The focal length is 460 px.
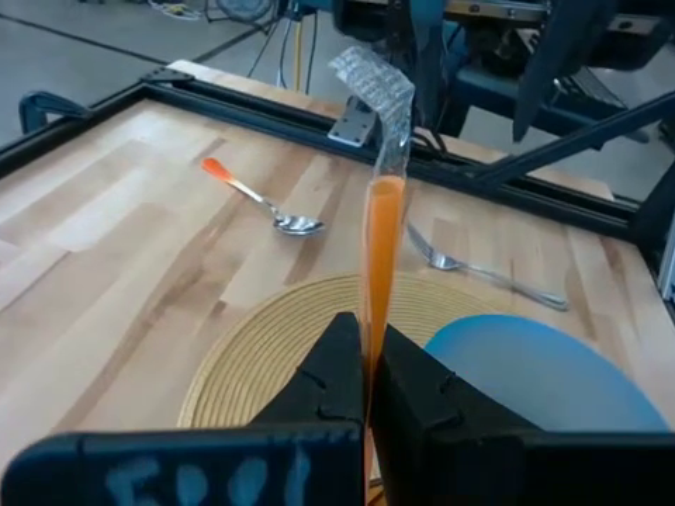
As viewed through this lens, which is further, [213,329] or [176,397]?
[213,329]

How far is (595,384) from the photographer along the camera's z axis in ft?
1.077

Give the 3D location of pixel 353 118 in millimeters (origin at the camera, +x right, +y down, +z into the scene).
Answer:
(23, -199, 678)

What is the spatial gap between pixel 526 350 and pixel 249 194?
32.9cm

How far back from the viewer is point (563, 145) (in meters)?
0.563

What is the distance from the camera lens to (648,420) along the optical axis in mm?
303

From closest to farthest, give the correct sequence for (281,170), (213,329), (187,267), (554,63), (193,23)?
(554,63) → (213,329) → (187,267) → (281,170) → (193,23)

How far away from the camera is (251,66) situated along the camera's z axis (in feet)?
10.036

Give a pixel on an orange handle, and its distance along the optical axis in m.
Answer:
[259, 198], 0.513 m

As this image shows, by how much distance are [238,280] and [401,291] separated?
0.156 metres

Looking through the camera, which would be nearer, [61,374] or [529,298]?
[61,374]

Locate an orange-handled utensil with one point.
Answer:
(381, 239)

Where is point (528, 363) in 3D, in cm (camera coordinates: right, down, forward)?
(14.4, 8.4, 34.7)

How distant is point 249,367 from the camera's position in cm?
34.2

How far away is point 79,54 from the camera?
2.741 meters

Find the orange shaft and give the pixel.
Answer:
(371, 331)

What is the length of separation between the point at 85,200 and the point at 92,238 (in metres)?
0.064

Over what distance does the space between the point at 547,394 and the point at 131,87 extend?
640 mm

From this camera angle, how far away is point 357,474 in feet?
0.120

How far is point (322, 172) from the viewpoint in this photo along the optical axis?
1.945ft
